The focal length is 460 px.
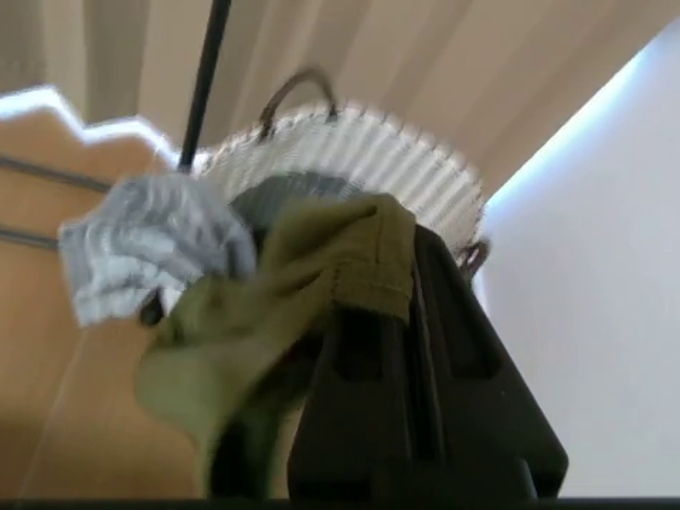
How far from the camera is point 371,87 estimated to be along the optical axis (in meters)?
0.999

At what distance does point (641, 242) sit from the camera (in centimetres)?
73.8

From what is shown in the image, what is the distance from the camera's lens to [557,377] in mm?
842

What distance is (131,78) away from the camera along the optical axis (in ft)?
3.115

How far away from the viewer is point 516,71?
93.3 cm

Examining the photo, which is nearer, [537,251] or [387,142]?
[387,142]

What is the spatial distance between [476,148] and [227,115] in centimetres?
57.6

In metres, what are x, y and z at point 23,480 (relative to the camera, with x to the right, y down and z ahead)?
(-0.430, 0.309, 0.654)

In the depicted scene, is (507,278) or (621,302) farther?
(507,278)

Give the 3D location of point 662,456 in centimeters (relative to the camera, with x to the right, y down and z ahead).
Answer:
(47.2, 29.5, 65.0)

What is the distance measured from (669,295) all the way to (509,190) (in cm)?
40.9

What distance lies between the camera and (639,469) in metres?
0.674

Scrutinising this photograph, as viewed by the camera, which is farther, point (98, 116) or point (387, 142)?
point (98, 116)

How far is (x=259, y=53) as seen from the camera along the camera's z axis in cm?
93.7

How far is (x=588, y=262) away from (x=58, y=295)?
0.911 metres

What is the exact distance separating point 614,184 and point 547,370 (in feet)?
1.187

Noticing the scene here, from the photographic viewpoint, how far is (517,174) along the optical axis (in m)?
1.013

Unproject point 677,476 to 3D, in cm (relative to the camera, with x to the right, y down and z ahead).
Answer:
(47.9, 31.4, 62.9)

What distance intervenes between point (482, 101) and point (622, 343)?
57.2 centimetres

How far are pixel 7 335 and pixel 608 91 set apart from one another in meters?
1.092

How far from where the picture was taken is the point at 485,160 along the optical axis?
105.2 cm
